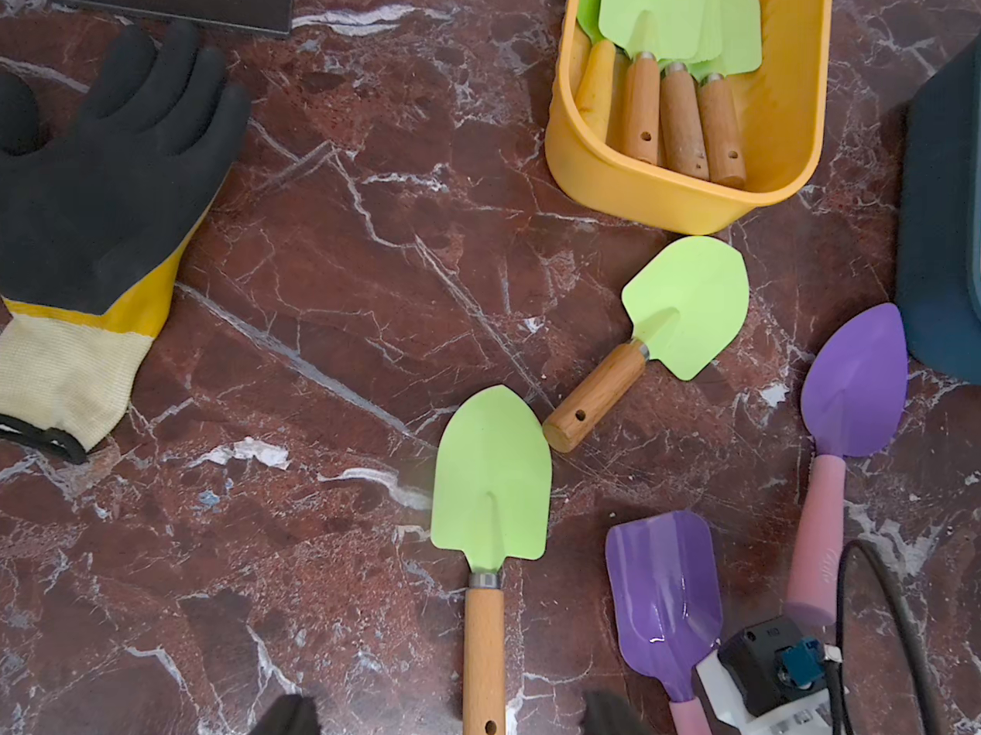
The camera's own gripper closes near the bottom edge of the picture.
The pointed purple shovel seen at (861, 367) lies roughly 15.6 inches from the fingertips.
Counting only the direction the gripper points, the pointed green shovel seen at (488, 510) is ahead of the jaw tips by 7.7 inches.
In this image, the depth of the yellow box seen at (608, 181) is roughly 12.2 inches.
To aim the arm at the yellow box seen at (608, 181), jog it 3.8 inches to the right and 2.7 inches up.
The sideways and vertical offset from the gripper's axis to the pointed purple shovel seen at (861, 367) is 11.2 inches to the right and 1.6 inches down.
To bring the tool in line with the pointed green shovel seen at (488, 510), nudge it right.
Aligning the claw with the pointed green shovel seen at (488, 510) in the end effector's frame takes 1.0 inches to the right and 3.8 inches down.
